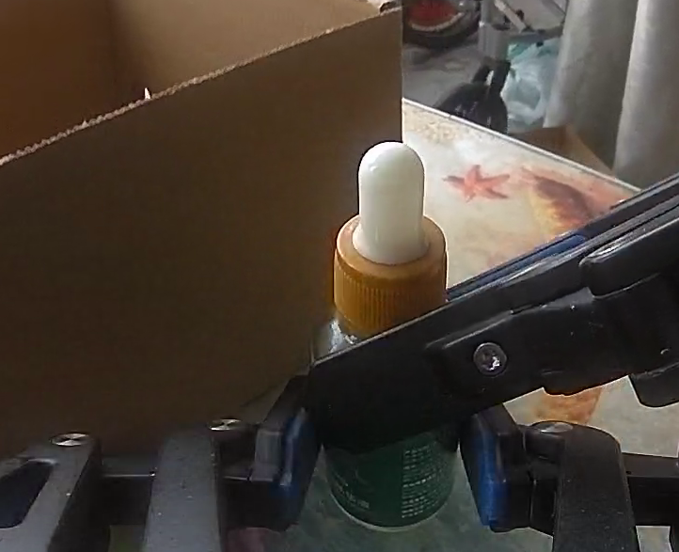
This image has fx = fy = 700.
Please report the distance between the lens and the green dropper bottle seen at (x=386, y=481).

About 0.134 metres.

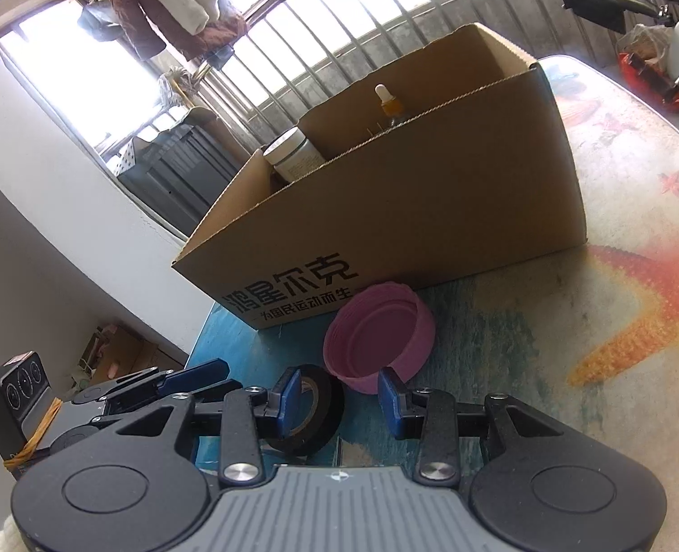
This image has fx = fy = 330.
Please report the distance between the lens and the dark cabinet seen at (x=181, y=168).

About 1.121 metres.

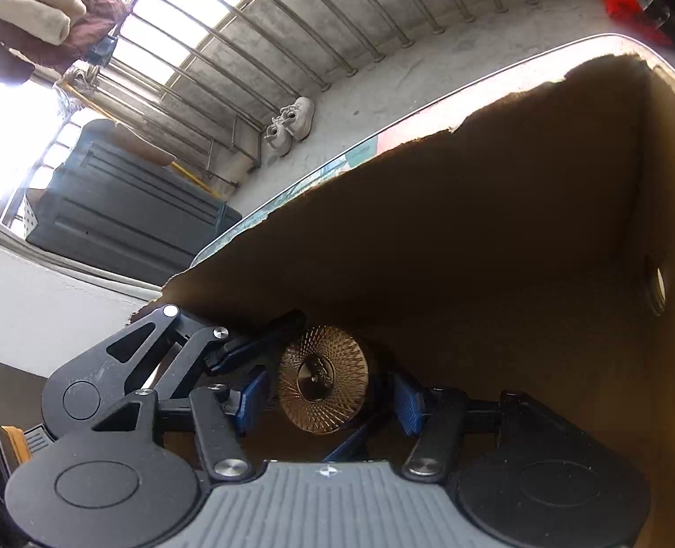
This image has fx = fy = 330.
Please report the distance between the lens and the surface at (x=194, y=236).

About 1.107 metres.

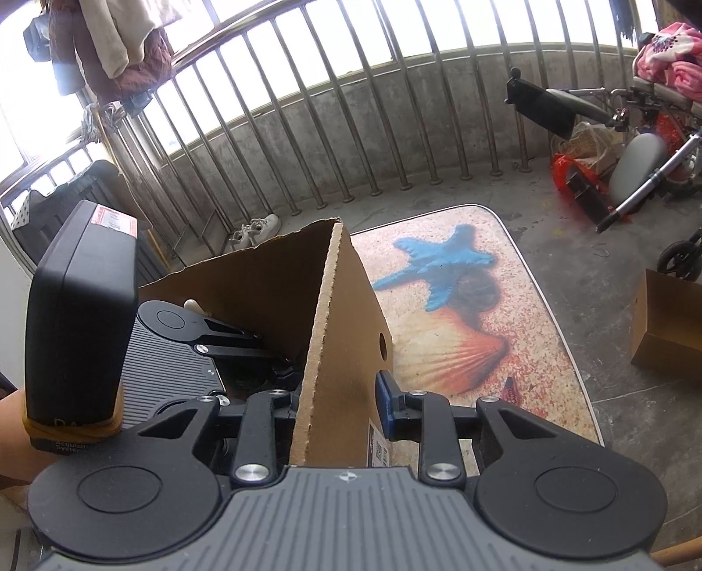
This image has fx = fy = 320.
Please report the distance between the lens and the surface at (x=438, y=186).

About 1.366 metres.

